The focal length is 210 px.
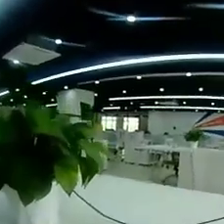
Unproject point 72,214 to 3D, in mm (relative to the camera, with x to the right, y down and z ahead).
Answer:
(-120, 293, 543)

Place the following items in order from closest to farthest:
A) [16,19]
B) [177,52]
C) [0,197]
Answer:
[0,197]
[16,19]
[177,52]

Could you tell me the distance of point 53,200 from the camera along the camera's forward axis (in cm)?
46.5

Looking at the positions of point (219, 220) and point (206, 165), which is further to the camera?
point (206, 165)

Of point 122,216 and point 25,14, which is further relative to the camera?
point 25,14

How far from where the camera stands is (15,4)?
2.638 m

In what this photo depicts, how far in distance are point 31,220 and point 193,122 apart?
185.18 inches

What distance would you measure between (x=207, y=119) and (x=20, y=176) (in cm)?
482.3

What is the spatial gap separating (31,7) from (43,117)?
3178mm

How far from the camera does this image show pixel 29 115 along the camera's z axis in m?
0.389

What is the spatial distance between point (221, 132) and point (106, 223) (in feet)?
15.287

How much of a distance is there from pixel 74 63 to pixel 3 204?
14.492 ft

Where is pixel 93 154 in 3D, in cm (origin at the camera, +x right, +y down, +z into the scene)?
(-4.0, 9.0, 43.2)

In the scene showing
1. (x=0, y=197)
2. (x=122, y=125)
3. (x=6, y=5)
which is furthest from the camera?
(x=122, y=125)

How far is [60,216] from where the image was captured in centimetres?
52.6

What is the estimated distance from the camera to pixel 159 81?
5.003m

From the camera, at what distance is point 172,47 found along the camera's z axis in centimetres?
387.3

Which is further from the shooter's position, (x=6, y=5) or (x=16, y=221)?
(x=6, y=5)

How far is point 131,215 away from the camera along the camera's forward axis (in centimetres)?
54.9

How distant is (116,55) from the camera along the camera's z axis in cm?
434.7

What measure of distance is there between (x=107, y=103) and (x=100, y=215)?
15.628 ft

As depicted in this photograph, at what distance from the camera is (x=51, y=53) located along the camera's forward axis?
393.1 cm

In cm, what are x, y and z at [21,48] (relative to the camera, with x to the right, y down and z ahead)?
(-170.5, -129.5, 359.3)
